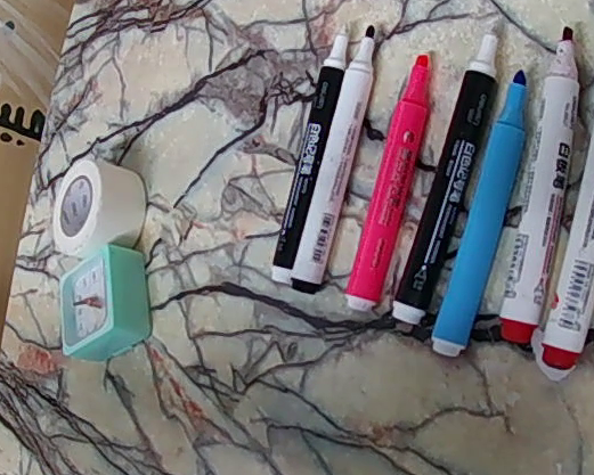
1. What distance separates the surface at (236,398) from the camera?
406 mm.
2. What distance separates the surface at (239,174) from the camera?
442 mm.
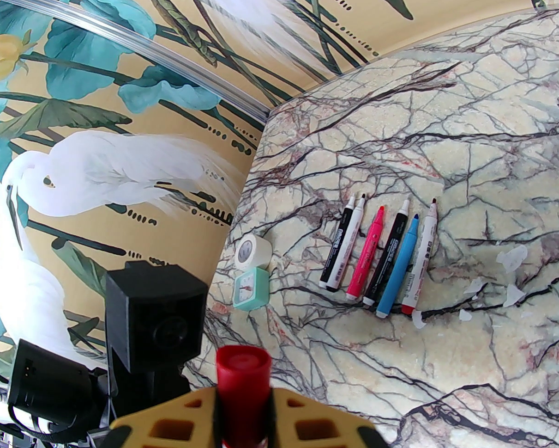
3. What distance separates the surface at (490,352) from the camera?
211 mm.
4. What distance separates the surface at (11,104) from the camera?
461 mm.
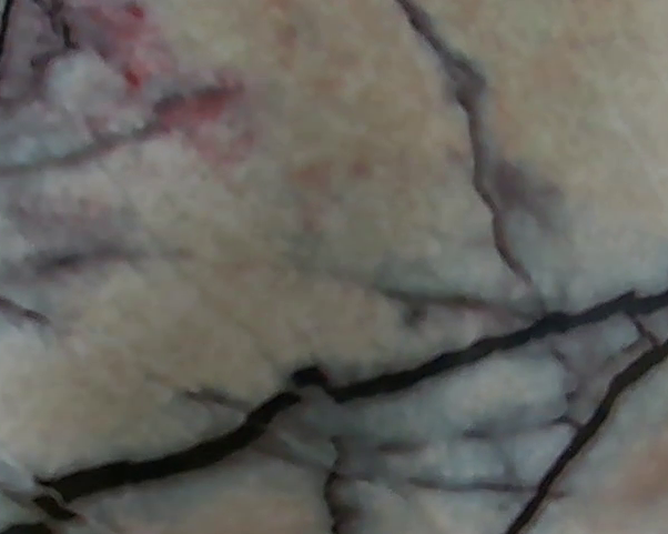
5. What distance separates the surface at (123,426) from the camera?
95 mm.
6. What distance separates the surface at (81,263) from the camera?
91 mm.
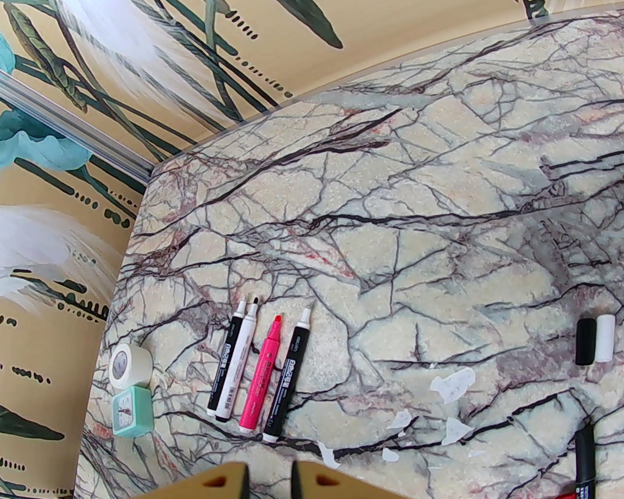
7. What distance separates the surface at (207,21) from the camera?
458 mm.
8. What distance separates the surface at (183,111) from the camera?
638 mm.
